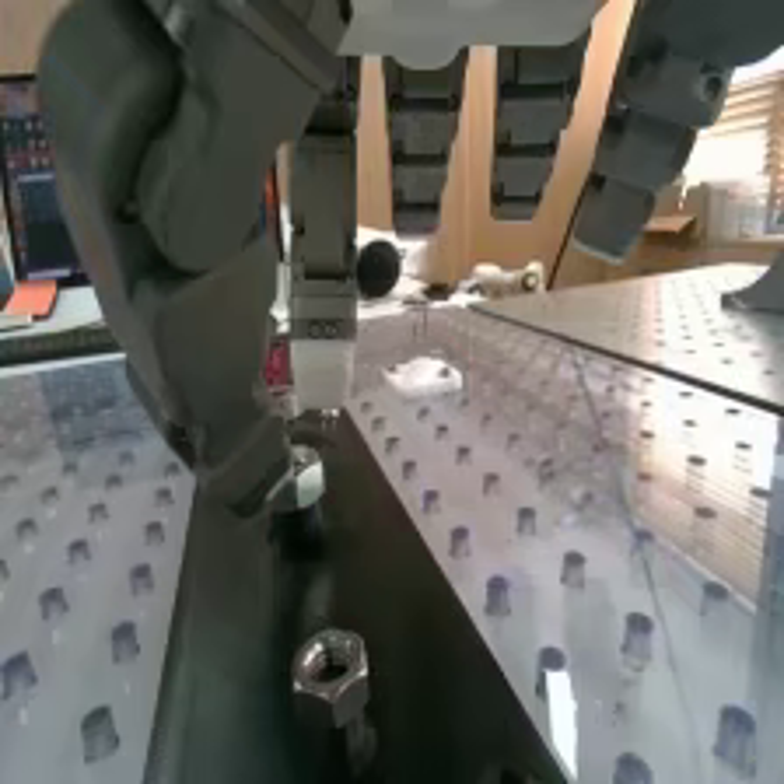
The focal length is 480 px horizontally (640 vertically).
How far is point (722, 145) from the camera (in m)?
2.698
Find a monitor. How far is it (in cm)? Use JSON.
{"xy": [43, 250], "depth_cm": 97.9}
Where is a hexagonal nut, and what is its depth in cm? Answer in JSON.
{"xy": [330, 673], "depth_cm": 8.6}
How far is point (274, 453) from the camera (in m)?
0.102
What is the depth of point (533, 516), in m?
0.161
